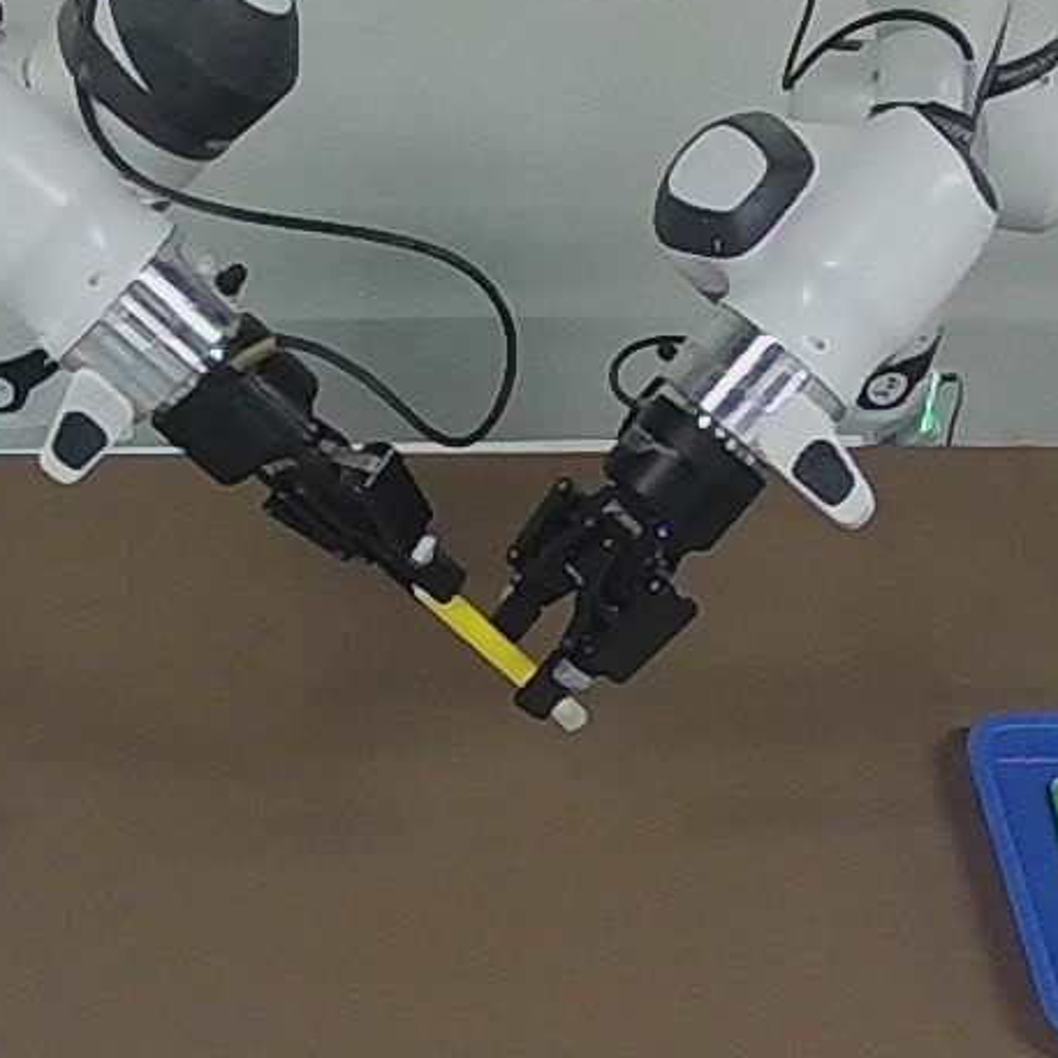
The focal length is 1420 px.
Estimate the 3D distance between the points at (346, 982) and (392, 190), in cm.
114.6
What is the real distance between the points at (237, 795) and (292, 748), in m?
0.06
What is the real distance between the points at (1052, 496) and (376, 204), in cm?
92.8
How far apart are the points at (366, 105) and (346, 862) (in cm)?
103.7
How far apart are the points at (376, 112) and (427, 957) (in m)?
1.11
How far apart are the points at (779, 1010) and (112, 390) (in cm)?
58.4
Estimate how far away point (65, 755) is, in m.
1.06
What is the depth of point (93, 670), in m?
1.10
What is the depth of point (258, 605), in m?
1.14
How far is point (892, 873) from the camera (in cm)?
101.1
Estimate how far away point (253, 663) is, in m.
1.11
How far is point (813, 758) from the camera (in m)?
1.07
